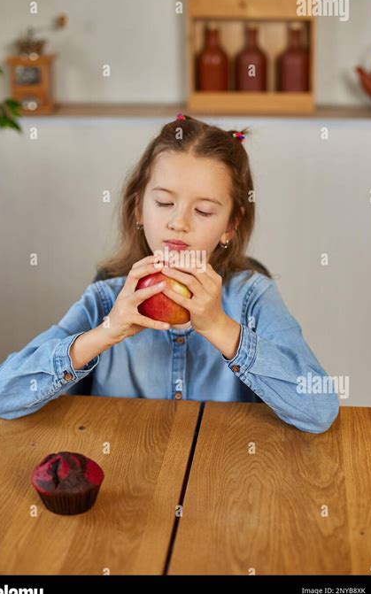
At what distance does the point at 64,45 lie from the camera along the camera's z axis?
3.13 meters

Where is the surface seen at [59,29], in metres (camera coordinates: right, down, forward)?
(-0.47, -0.99, 3.12)

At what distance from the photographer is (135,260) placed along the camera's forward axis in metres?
1.88

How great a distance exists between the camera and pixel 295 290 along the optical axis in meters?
3.07

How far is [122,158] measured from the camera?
2991mm

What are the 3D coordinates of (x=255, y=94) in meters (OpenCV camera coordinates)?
(0.25, -0.73, 3.02)

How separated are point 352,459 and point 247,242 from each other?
2.10 feet

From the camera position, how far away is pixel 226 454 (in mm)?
1416

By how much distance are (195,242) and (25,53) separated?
175cm

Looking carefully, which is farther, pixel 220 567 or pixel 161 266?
pixel 161 266

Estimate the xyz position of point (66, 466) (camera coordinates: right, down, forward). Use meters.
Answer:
(-0.17, 0.25, 1.23)

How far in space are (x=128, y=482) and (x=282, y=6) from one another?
2.12 metres

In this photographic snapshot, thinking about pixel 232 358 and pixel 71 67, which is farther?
pixel 71 67

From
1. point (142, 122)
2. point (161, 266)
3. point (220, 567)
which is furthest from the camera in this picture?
point (142, 122)

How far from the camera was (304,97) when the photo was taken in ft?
9.83

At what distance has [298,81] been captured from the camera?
302cm

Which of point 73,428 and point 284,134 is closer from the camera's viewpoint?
point 73,428

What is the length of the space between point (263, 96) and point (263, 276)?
1349mm

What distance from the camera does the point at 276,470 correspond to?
1.36m

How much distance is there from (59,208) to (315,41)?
1.09m

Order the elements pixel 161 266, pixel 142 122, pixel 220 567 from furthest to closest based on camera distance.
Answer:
pixel 142 122 > pixel 161 266 > pixel 220 567

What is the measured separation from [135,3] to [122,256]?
5.00 ft

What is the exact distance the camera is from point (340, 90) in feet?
10.3
